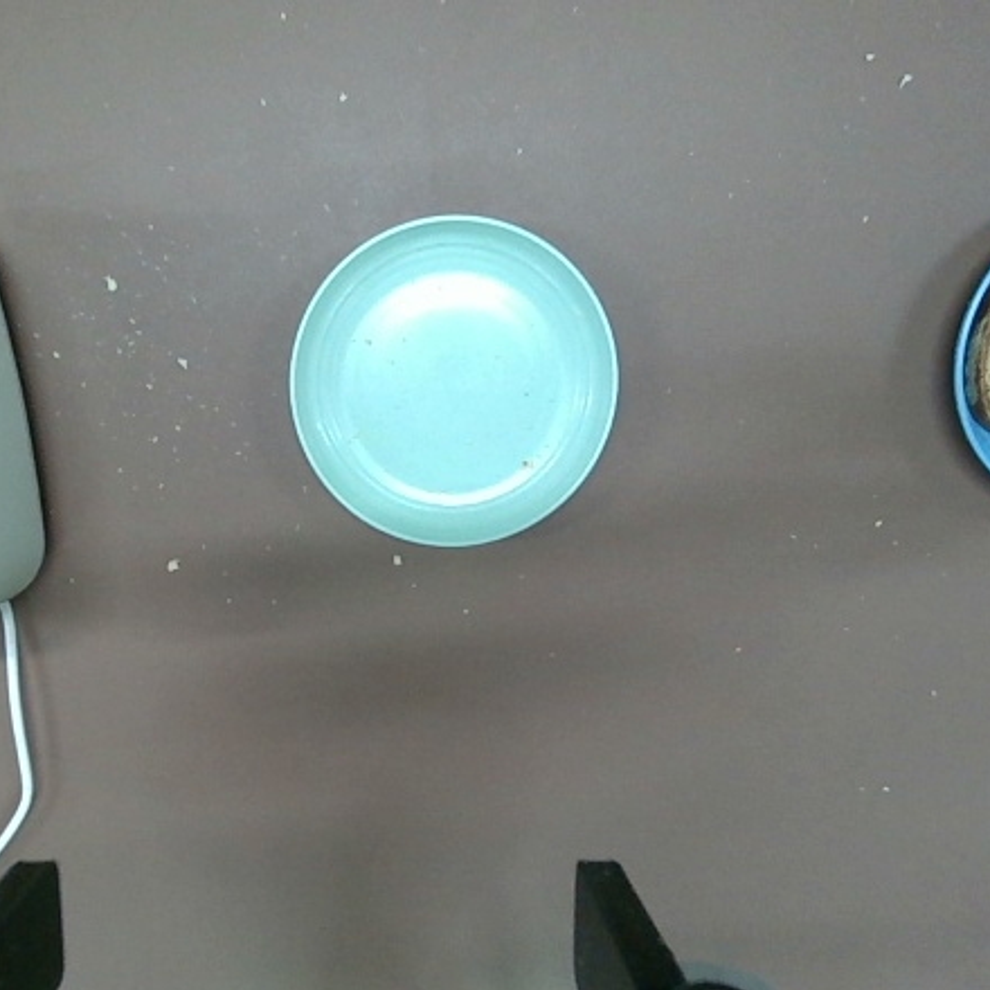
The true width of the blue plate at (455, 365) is 19.9 cm.
